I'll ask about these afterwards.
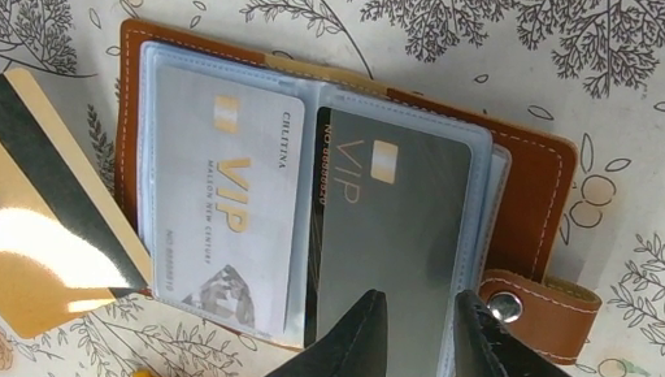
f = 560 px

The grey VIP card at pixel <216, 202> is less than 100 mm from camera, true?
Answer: no
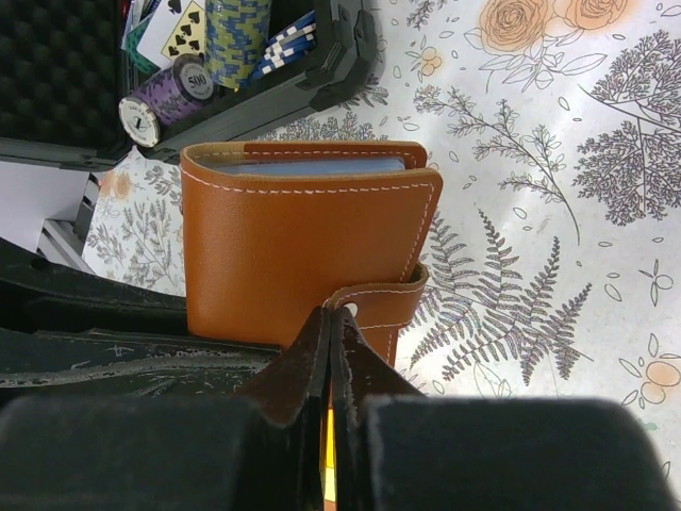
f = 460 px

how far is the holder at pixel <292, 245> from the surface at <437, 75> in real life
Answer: approx. 195 mm
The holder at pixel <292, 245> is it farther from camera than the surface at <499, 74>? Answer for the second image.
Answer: no
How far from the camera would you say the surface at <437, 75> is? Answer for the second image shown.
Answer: approx. 280 mm
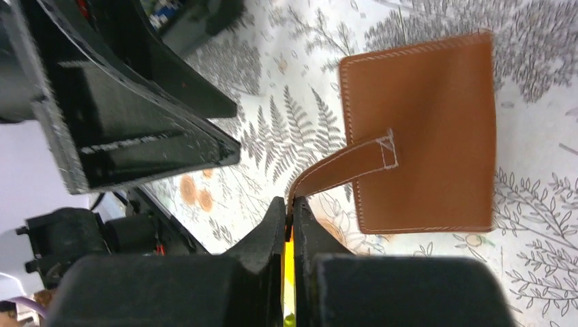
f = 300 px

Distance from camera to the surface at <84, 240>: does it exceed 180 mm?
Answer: yes
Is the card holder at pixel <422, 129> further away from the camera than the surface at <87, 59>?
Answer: yes
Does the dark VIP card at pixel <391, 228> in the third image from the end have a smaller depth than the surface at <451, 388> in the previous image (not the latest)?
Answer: yes
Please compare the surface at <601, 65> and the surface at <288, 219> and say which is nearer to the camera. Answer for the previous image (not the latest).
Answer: the surface at <288, 219>
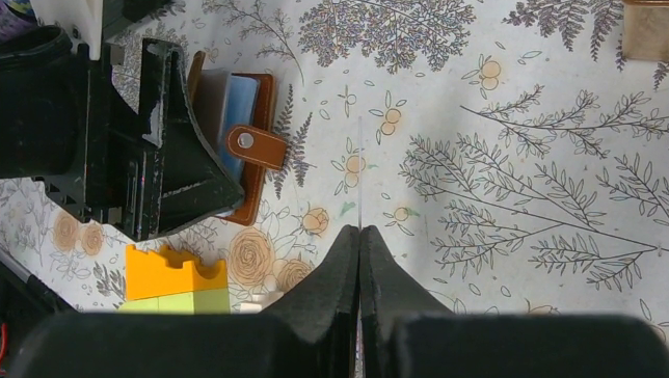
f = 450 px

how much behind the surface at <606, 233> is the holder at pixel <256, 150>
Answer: approx. 85 mm
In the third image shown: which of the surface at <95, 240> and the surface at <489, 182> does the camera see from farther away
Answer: the surface at <95, 240>
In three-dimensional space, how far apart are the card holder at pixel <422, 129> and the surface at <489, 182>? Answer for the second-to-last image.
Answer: approx. 47 mm
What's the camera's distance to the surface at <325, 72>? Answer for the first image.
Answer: approx. 178 mm
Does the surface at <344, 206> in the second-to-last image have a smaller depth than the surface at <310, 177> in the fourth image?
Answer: yes
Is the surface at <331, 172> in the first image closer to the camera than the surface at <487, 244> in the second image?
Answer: yes
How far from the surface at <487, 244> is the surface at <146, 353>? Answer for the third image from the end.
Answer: approx. 189 mm
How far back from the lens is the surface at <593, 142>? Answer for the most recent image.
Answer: approx. 209 mm
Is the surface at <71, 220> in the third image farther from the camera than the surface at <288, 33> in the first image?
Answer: yes
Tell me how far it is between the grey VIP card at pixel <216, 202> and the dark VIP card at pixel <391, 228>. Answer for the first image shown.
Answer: approx. 65 mm
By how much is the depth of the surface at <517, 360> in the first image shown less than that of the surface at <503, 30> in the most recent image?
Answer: 149 mm
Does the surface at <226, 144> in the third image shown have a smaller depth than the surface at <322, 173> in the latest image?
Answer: yes
